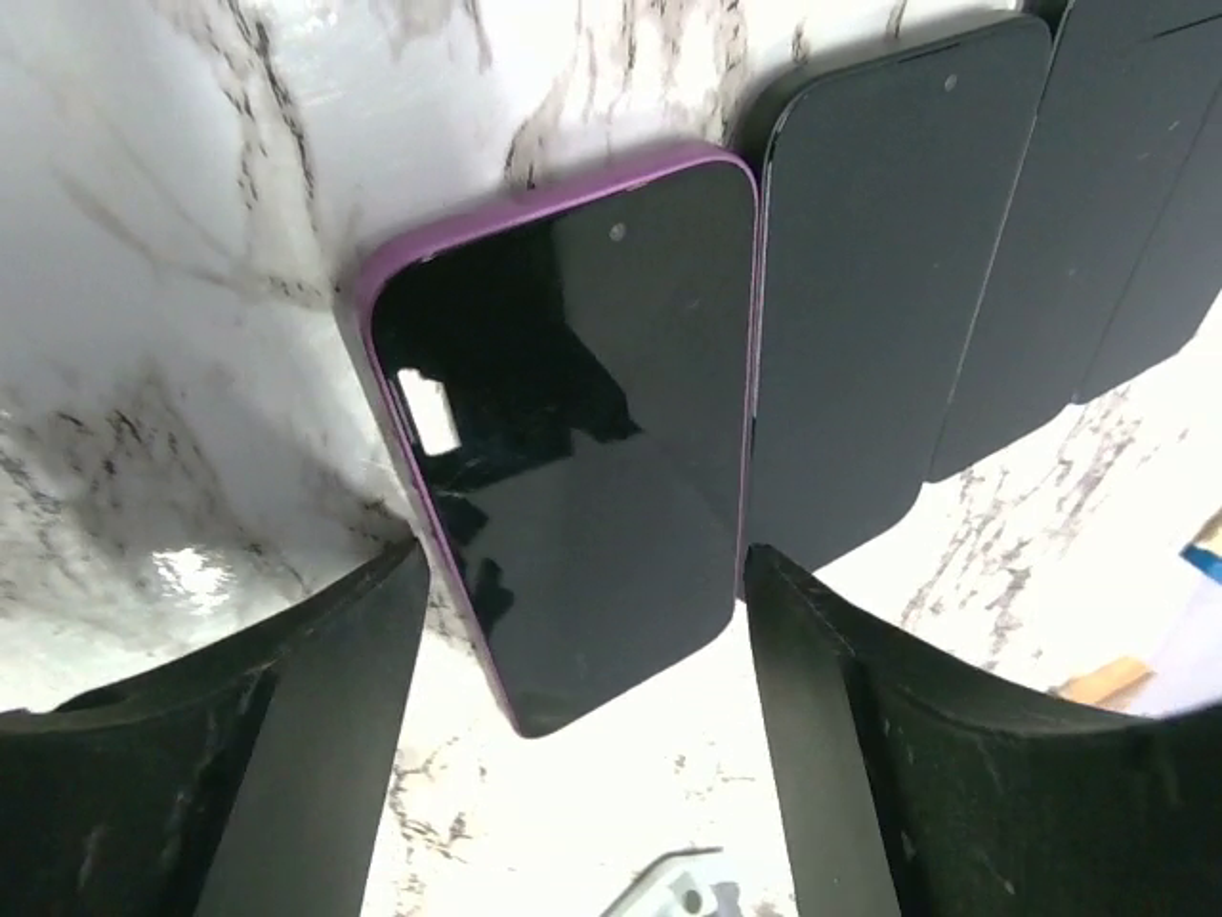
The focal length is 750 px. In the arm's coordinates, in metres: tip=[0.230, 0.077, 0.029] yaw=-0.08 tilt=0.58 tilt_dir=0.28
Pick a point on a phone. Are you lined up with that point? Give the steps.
Phone: at (558, 333)
Where the gripper would land: (560, 532)
Gap right in the picture ~ 0.002 m
Gap up in the picture ~ 0.046 m
Picture right, in the arm's axes = (cos(yaw), sin(yaw)) = (cos(-0.08), sin(-0.08)) = (0.997, -0.080)
Picture up, in the arm's axes = (-sin(yaw), cos(yaw)) = (0.080, 0.997)
Move = gap right * picture right + gap up * picture up = 0.002 * (0.997, -0.080) + 0.046 * (0.080, 0.997) = (0.006, 0.046) m
Target = tip + move = (0.230, 0.077) + (0.006, 0.046) = (0.236, 0.123) m
Length of the move = sqrt(0.006**2 + 0.046**2) = 0.046 m
Lined up (within 0.02 m)? 0.046 >= 0.02, so no
